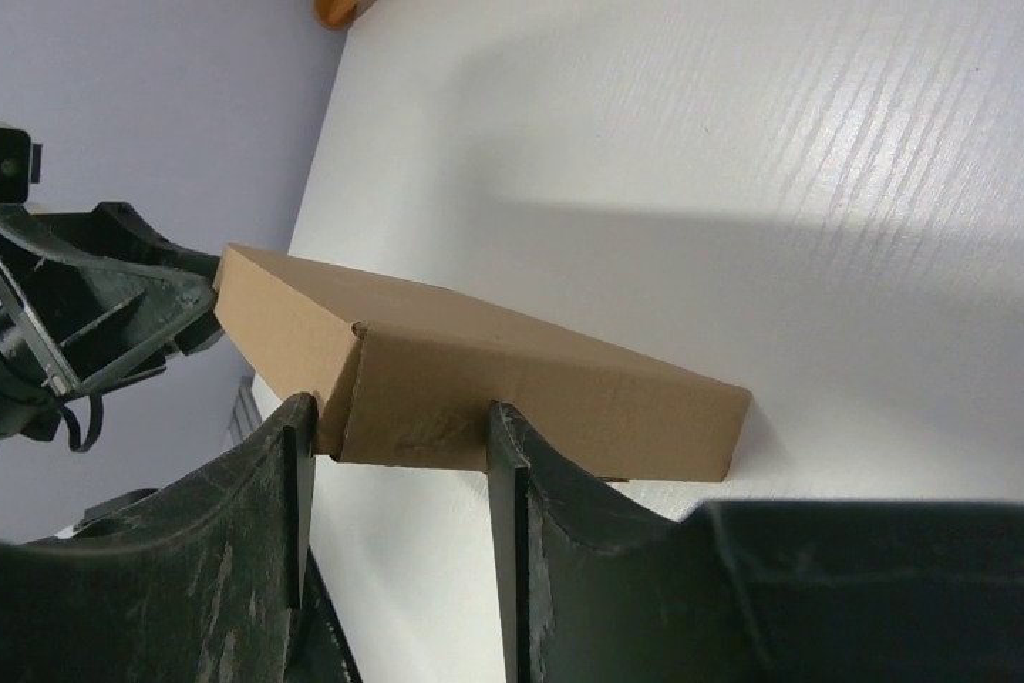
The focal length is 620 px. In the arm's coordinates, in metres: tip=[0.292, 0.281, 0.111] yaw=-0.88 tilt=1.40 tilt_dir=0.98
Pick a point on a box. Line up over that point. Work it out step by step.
Box: at (404, 352)
Spot straight below the gripper: (692, 456)
Gap right in the picture ≈ 0.018 m (measured in the arm's xy plane; from this camera angle, the point appears left of the landing spot)
Gap up in the picture ≈ 0.009 m
Picture right, in the arm's axes = (cos(yaw), sin(yaw)) = (cos(-0.88), sin(-0.88)) = (0.637, -0.771)
Picture up, in the arm's axes = (-sin(yaw), cos(yaw)) = (0.771, 0.637)
Move = gap right × picture right + gap up × picture up = 0.018 × (0.637, -0.771) + 0.009 × (0.771, 0.637) = (0.018, -0.008) m
Target = tip + move = (0.292, 0.281) + (0.018, -0.008) = (0.310, 0.273) m
Length of the move = √(0.018² + (-0.008)²) = 0.01970 m
Already lined up (within 0.02 m)? 0.01970 < 0.02, so yes
